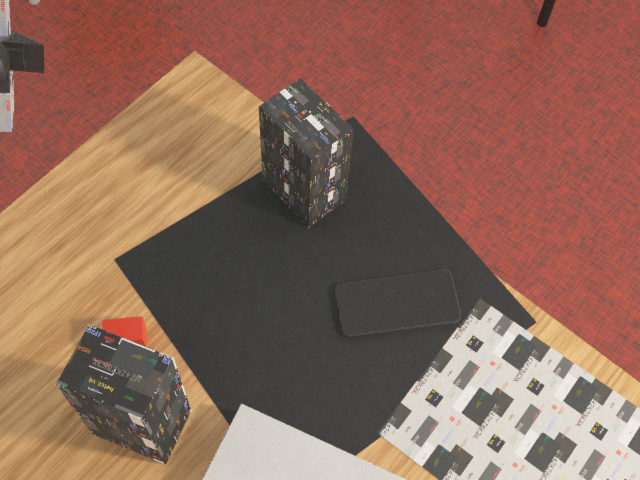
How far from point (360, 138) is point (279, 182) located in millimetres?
145

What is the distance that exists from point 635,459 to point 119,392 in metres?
0.574

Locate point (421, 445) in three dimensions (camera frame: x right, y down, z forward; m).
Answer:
(0.113, 0.230, 1.018)

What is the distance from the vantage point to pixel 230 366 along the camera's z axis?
3.459ft

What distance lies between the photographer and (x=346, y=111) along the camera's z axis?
2.291m

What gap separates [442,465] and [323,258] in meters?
0.285

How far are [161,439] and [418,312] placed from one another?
337 millimetres

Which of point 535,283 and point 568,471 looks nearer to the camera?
point 568,471

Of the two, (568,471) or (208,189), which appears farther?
(208,189)

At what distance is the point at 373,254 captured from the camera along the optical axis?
3.692ft

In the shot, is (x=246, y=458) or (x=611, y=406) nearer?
(x=246, y=458)

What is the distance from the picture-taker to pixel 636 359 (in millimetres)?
2011

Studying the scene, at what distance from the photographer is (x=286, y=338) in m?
1.072

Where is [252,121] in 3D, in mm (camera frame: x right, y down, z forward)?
(-90, -158, 1212)

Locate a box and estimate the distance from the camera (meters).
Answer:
(126, 393), 0.854 meters

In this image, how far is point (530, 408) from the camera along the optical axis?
1.041 metres

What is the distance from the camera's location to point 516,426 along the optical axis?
40.60 inches

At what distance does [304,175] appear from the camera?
3.414ft
